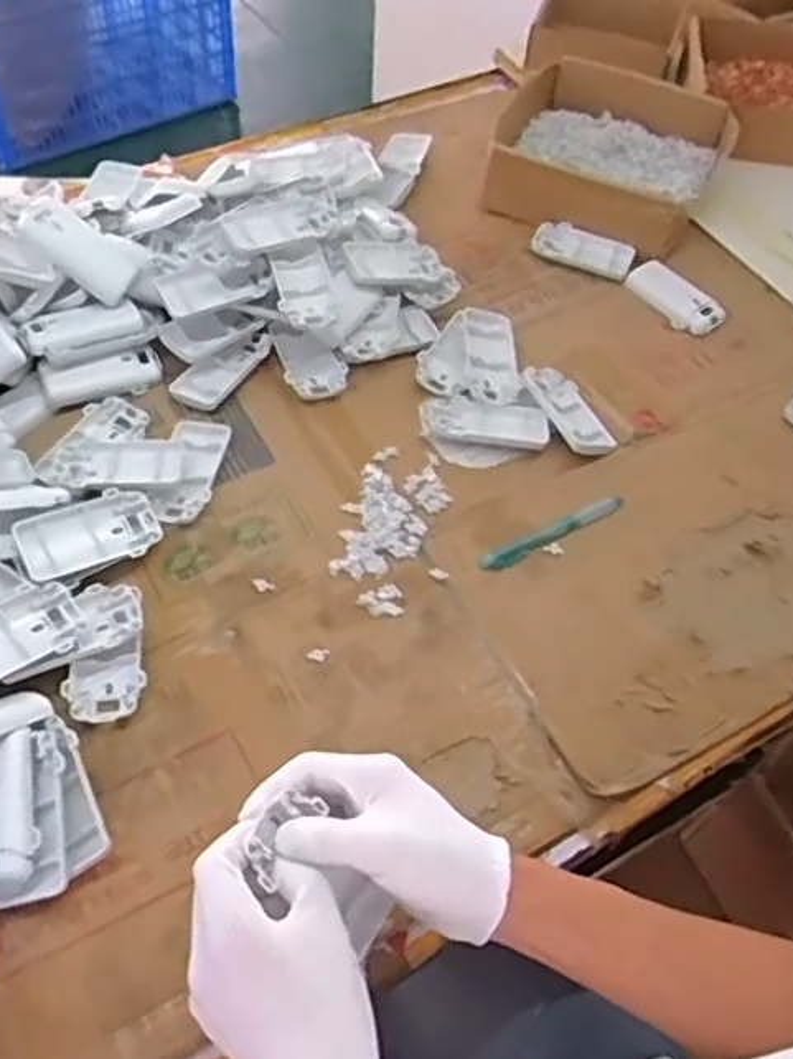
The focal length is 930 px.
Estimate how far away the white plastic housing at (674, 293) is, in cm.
86.0
